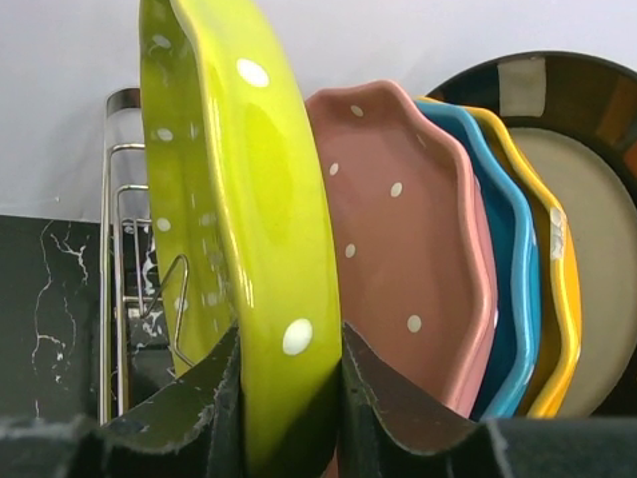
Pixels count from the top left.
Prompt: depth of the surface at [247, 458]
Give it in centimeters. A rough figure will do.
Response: Its depth is about 10 centimeters.

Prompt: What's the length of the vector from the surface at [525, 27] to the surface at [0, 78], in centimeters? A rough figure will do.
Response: About 29 centimeters apart.

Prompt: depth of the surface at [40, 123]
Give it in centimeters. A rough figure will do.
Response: Its depth is about 29 centimeters.

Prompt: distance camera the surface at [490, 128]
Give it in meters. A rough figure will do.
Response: Approximately 0.21 meters.

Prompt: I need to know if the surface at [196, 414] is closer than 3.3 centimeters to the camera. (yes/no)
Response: No

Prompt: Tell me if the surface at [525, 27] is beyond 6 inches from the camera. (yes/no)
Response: Yes

